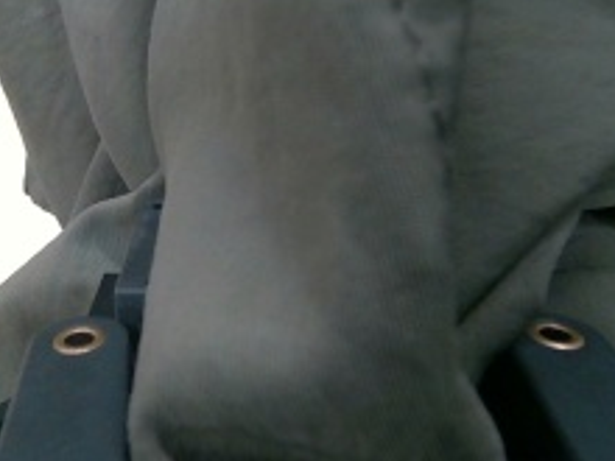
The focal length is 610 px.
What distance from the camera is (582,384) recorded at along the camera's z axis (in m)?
0.073

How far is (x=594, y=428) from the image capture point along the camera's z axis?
6.6cm

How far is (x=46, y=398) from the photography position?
0.063m

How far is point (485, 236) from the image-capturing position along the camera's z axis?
0.073 meters

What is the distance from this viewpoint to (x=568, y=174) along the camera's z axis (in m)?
0.073

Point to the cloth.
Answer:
(311, 277)

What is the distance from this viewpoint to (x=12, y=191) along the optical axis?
1.055 feet

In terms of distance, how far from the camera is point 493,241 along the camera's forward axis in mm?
73

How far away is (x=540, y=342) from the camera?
0.261 ft
